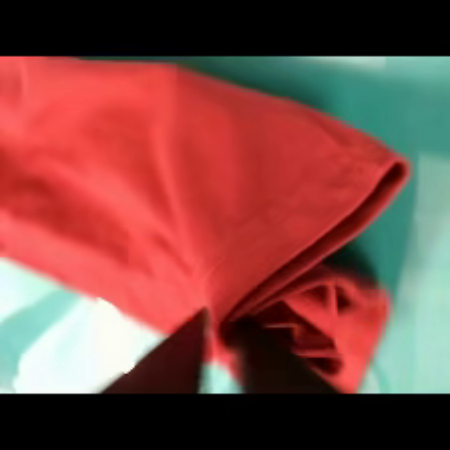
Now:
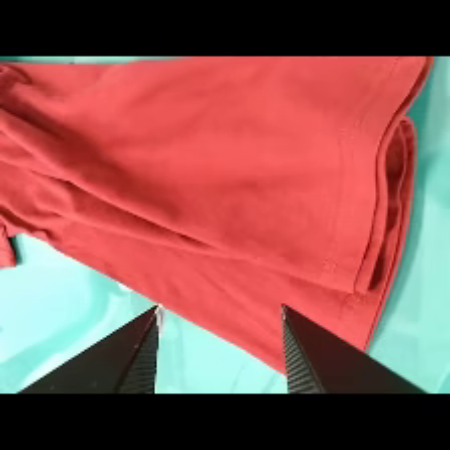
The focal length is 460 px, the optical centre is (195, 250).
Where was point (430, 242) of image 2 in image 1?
[439, 287]
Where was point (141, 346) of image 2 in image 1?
on the gripper
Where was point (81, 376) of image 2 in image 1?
on the gripper
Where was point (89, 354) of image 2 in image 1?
on the gripper
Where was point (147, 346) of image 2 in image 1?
on the gripper
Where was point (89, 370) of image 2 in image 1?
on the gripper
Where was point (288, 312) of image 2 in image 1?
on the gripper
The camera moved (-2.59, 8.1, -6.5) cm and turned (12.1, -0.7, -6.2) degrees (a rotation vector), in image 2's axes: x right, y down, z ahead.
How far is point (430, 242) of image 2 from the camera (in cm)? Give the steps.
Match in image 1: (439, 287)
Lens distortion: small
With the camera's turn undone = (439, 287) rotated by (-12.1, 0.7, 6.2) degrees = (447, 417)
Shift in y = 417 - 242 = 175 px
Pixels from centre = 417 - 250 = 167 px
Depth = (focal length * move down - pixels from centre * move ahead) / shift = (460 * 8.1 - 167 * (-6.5)) / 175 = (3726 - (-1085.5)) / 175 = 4811.5 / 175 = 27.5 cm
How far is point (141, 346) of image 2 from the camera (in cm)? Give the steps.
Match in image 1: it moves with the camera, so can't triangulate
Depth ≈ 14.0 cm
